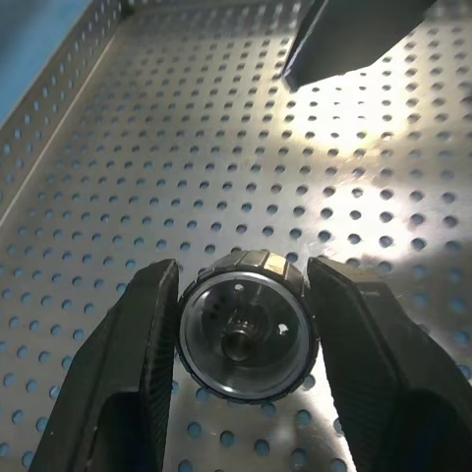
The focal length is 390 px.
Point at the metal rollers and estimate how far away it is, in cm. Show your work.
Pixel: (247, 324)
Edge pixels: (247, 251), (247, 402)
Span in the image = 402 - 251 = 151 px
Physical span ≈ 3.9 cm
Distance = focal length × physical span / span in the image = 390 × 3.9 / 151 = 10.1 cm
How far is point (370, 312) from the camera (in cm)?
7.0
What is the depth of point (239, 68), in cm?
29.2
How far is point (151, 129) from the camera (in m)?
0.281
